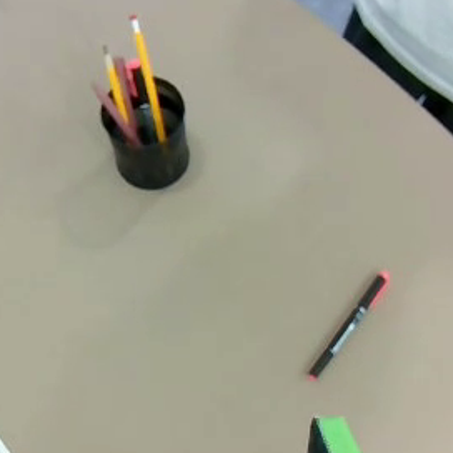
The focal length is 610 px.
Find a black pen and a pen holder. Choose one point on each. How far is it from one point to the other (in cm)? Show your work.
Black pen: pixel (378, 285), depth ≈ 58.2 cm
Pen holder: pixel (154, 164), depth ≈ 60.1 cm
Offset across the image ≈ 25.9 cm
Depth offset = 60.1 - 58.2 = 1.9 cm
Distance = √(offset across the image² + depth offset²) = √(25.9² + 1.9²) = 26.0 cm
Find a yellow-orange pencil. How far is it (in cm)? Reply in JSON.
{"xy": [149, 89], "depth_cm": 57.6}
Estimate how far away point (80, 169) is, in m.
0.671
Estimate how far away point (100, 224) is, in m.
0.648
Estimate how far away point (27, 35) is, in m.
0.741
